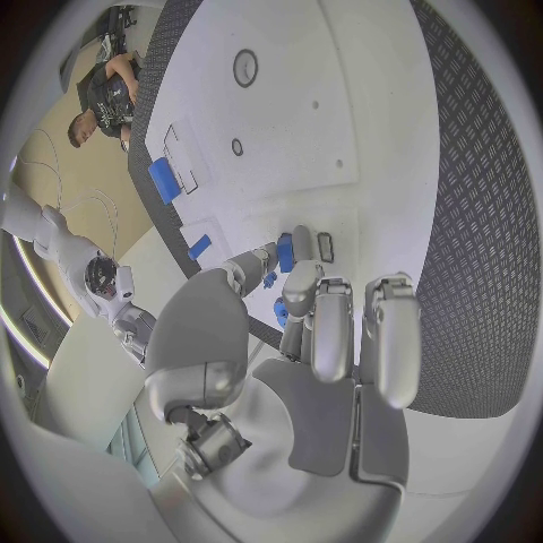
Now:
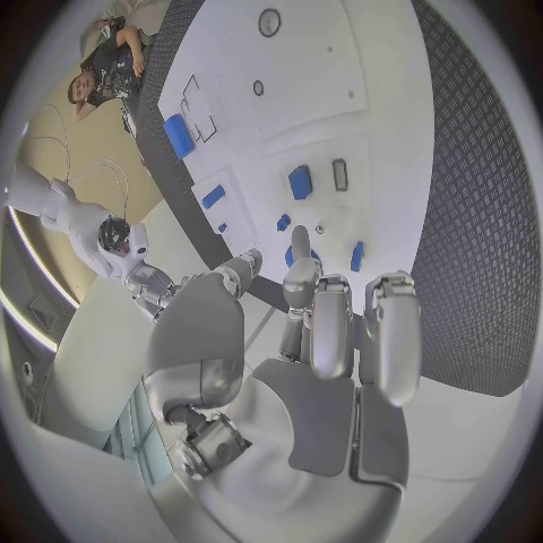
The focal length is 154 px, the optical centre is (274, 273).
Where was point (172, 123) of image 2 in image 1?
[157, 168]
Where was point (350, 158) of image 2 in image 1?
[336, 232]
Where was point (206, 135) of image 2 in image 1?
[189, 188]
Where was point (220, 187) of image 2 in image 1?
[206, 236]
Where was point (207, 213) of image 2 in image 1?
[196, 259]
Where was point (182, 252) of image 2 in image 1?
[175, 277]
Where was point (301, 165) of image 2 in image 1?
[285, 233]
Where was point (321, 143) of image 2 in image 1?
[306, 213]
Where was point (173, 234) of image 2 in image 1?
[166, 259]
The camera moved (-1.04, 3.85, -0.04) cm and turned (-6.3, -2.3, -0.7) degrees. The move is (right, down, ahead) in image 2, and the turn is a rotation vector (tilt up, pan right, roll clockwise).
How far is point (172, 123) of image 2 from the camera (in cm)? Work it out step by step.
Match in image 1: (157, 168)
Lens distortion: too large to triangulate
Depth by eye ≈ 16.3 cm
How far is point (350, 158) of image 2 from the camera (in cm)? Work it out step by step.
Match in image 1: (336, 232)
Lens distortion: too large to triangulate
Depth by eye ≈ 10.2 cm
